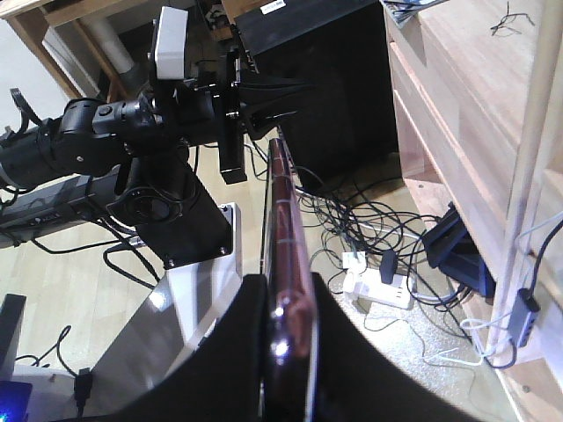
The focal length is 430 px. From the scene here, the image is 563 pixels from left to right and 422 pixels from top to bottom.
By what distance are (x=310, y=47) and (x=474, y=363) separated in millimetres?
939

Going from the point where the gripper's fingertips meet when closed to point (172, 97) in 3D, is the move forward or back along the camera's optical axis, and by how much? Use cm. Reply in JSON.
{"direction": "forward", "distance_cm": 26.1}

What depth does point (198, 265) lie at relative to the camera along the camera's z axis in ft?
1.856

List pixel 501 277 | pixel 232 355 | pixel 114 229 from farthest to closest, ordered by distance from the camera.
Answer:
pixel 501 277 > pixel 114 229 > pixel 232 355

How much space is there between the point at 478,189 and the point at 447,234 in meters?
0.415

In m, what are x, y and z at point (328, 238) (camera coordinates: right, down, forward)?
(0.151, 0.138, 1.463)

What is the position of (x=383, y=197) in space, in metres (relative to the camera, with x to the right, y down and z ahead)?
(0.346, -0.002, 1.505)

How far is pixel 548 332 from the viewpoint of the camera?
0.601 m

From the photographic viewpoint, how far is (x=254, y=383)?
7.0cm

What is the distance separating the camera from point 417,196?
1.332m

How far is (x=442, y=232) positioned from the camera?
43.90 inches

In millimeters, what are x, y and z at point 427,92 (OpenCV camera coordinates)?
(274, -202, 838)

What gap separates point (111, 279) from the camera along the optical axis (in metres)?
1.607

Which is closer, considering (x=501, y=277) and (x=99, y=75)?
(x=501, y=277)

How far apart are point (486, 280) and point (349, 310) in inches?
15.62

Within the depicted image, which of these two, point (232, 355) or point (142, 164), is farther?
point (142, 164)

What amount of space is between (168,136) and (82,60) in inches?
85.57

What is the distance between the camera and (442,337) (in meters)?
1.169

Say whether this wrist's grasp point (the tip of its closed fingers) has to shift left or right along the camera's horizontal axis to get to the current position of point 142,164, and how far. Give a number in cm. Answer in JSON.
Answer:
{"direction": "left", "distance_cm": 13.3}

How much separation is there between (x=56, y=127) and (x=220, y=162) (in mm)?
157

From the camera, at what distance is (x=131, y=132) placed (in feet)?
1.293

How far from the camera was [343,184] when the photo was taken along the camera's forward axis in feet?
5.203

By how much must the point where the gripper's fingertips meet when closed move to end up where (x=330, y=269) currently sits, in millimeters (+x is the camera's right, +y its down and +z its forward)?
(148, 199, 1264)

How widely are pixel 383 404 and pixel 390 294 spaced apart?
1.238 meters

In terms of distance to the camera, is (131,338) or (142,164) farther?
(131,338)

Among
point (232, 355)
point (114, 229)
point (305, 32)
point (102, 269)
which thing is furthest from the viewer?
point (102, 269)

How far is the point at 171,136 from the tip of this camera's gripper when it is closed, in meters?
0.308
